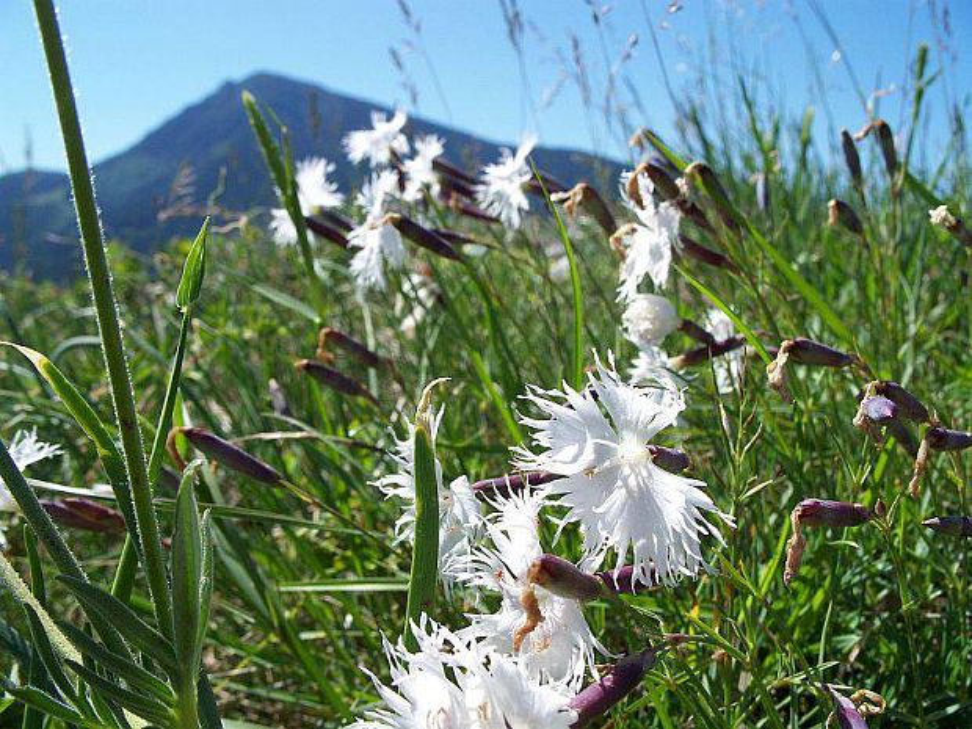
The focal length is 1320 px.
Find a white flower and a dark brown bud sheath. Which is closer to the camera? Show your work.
White flower: pixel (620, 475), depth ~ 19.0 cm
Dark brown bud sheath: pixel (229, 455), depth ~ 25.0 cm
Compare the depths: 19.0 < 25.0
Closer to the camera: white flower
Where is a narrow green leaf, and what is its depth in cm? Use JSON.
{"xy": [124, 623], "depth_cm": 16.1}
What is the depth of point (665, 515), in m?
0.187
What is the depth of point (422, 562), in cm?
17.8
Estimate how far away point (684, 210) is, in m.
0.283
